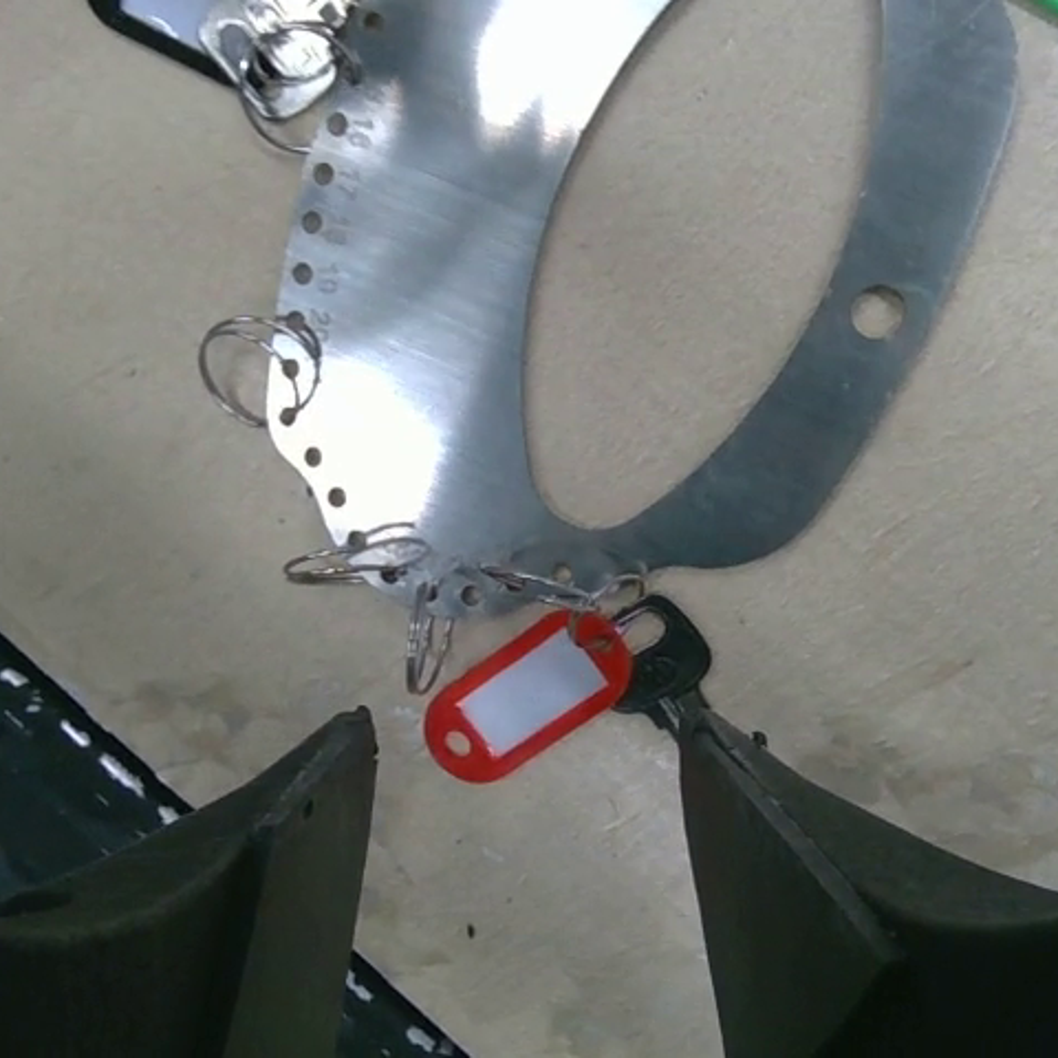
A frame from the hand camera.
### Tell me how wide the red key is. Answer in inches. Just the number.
0.9

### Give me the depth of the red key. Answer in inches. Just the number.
7.6

